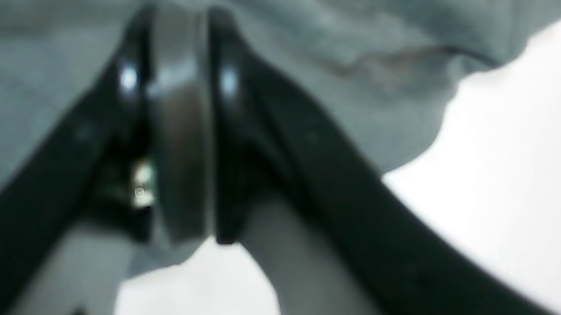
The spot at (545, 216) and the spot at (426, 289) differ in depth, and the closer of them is the spot at (426, 289).
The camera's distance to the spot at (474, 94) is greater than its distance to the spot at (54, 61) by 0.068 m.
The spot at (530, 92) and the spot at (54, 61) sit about 0.169 m from each other.
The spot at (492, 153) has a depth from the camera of 0.224 m.
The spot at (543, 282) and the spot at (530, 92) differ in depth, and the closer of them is the spot at (530, 92).
